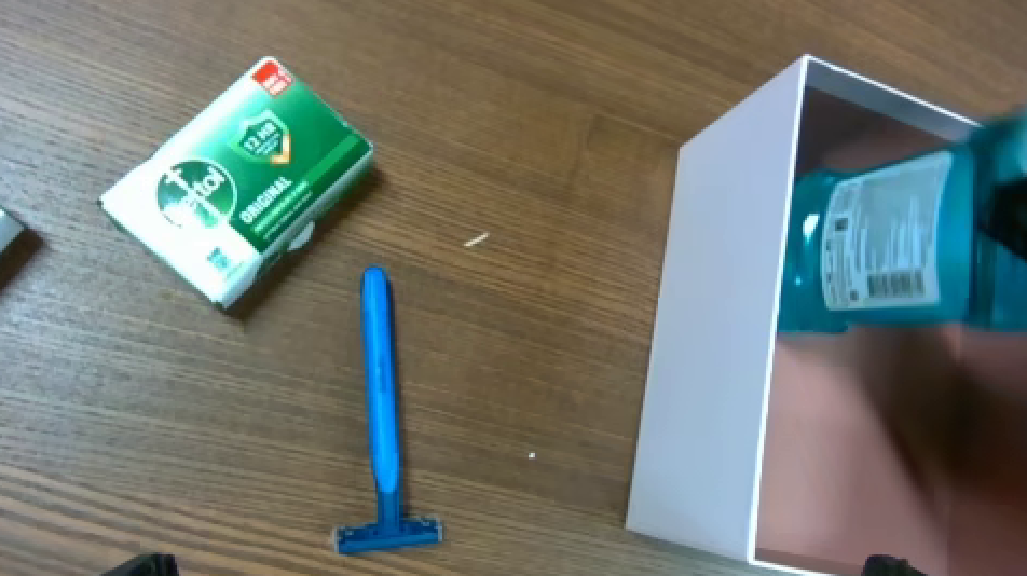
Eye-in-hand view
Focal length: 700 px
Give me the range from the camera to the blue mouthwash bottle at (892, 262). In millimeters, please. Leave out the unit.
264

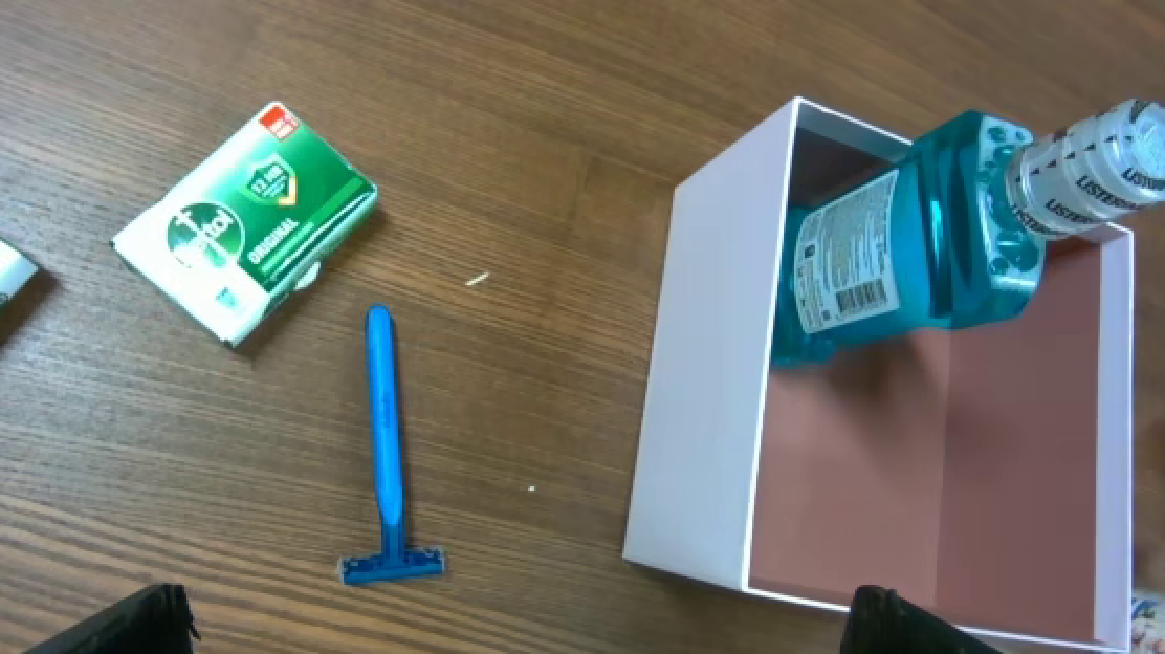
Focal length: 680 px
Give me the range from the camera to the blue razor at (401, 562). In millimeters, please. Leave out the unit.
277

